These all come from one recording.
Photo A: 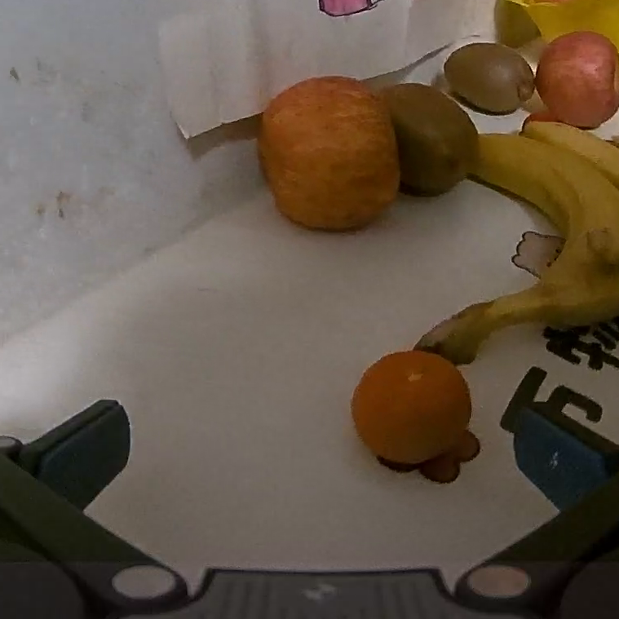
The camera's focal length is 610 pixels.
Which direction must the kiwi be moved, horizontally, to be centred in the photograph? Left
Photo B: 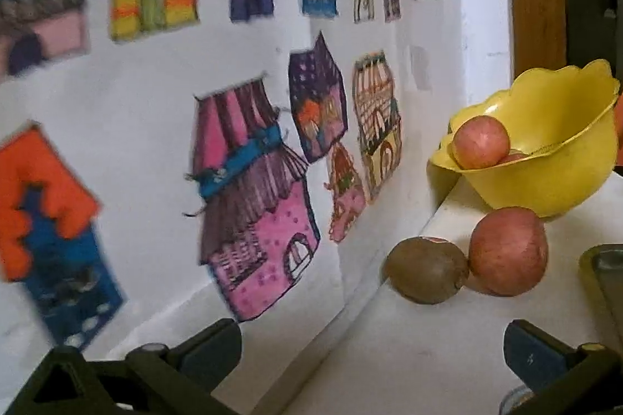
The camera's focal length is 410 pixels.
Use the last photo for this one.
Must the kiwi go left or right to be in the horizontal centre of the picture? Left
